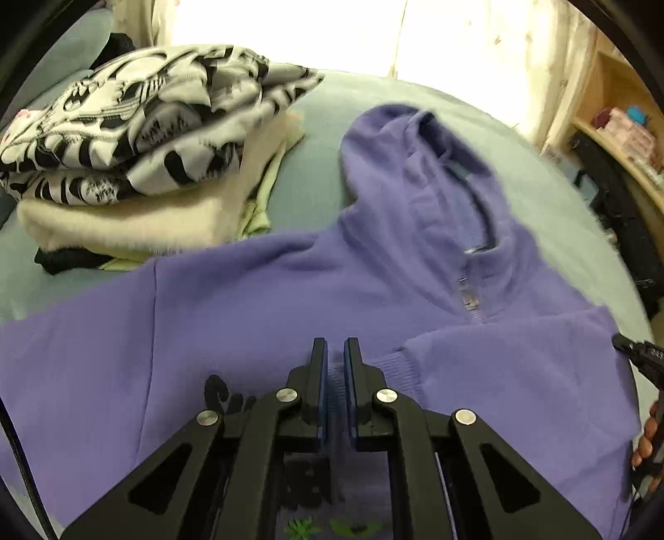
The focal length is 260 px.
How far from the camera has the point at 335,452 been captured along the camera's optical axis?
0.103 m

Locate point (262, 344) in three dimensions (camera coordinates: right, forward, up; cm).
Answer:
(-3.7, 13.3, -3.4)

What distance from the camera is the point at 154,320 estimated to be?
12.2cm

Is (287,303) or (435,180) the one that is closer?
(287,303)

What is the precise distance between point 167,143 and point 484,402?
9.71 inches

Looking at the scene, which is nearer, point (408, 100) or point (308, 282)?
point (308, 282)

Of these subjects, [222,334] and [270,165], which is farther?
[270,165]

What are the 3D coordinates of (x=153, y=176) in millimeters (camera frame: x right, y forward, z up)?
(-106, 117, 63)

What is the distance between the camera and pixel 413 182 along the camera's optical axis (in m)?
0.221

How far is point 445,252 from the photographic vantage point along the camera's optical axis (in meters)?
0.183

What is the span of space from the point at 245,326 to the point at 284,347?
0.99 inches

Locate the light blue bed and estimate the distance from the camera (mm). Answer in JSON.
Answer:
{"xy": [316, 175], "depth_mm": 257}

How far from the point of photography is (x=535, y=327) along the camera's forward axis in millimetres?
157

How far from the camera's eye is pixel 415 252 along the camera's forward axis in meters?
0.182

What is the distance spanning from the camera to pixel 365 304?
158mm

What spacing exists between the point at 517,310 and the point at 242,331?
21.0cm

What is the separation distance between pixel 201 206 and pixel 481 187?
28.8cm

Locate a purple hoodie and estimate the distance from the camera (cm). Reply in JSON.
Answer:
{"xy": [291, 316], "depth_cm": 14.6}

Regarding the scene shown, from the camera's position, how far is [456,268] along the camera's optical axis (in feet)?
0.599
